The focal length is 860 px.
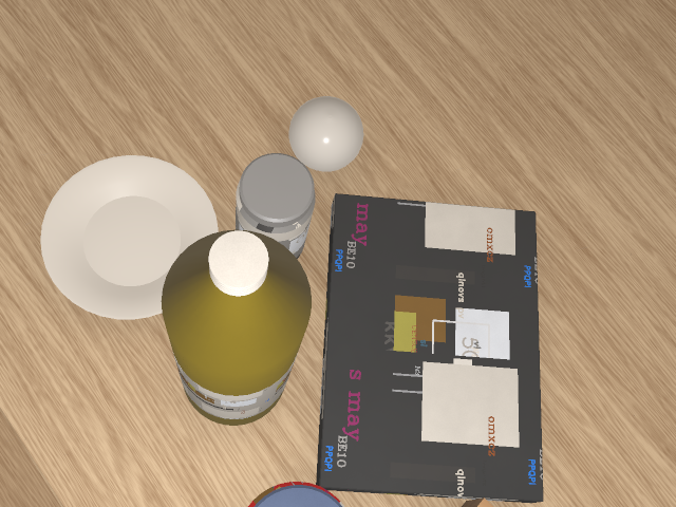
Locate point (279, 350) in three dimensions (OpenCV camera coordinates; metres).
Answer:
(-0.033, 0.055, 0.489)

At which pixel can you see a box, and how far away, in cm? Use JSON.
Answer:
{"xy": [431, 352], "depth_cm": 71.7}

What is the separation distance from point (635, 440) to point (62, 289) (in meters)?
0.504

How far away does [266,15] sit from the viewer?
2.744 ft

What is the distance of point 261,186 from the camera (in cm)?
64.7

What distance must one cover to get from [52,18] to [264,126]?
227 mm

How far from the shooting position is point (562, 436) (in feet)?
2.426

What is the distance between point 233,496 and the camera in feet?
2.267

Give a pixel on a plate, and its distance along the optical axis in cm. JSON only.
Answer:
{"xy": [123, 233], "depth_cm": 74.5}

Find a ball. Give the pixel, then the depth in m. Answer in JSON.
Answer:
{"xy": [325, 133], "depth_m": 0.733}

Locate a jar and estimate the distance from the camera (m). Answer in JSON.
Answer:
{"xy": [276, 200], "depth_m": 0.645}

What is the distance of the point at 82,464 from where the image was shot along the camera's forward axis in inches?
26.96

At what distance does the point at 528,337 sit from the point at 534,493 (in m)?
0.128

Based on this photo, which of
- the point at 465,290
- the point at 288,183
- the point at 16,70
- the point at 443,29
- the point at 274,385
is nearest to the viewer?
the point at 274,385

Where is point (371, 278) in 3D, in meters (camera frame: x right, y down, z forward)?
(0.028, 0.021, 0.731)

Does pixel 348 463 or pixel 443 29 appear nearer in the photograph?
pixel 348 463

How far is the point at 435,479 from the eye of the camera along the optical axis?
68.5 centimetres

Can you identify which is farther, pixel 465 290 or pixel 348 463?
pixel 465 290

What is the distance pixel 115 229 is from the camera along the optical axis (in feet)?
2.445

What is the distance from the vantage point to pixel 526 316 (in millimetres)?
737

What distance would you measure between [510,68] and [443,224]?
20.0 centimetres
